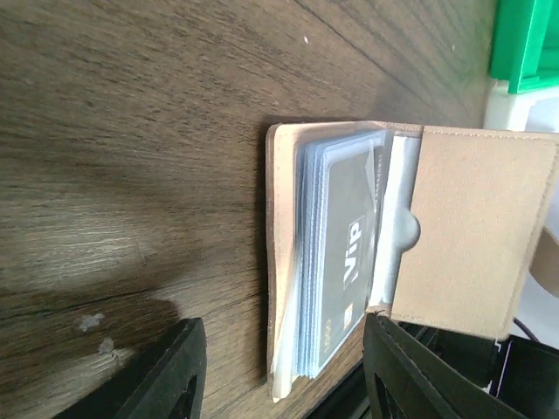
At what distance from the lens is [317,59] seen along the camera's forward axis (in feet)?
0.395

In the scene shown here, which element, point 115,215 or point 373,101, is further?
point 373,101

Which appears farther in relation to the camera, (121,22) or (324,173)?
(324,173)

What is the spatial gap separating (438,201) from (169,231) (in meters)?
0.124

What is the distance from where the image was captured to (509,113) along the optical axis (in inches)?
15.30

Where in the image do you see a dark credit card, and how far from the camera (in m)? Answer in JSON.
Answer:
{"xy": [345, 253], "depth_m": 0.133}

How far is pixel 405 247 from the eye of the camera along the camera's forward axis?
0.164 metres

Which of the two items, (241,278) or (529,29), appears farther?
(529,29)

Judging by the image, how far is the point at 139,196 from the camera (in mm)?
77

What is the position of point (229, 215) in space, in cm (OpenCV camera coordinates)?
(-1.6, 0.1, 10.2)

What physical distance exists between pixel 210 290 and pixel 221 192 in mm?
29

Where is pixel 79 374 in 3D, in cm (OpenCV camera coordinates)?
(-4.5, 3.6, 7.4)

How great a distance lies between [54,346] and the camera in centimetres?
6.9

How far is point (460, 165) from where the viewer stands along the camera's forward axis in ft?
0.495

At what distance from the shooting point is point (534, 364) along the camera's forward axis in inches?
14.10

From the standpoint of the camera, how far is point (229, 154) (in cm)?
9.6

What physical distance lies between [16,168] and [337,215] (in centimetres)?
9.1

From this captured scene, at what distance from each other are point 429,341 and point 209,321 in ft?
1.206
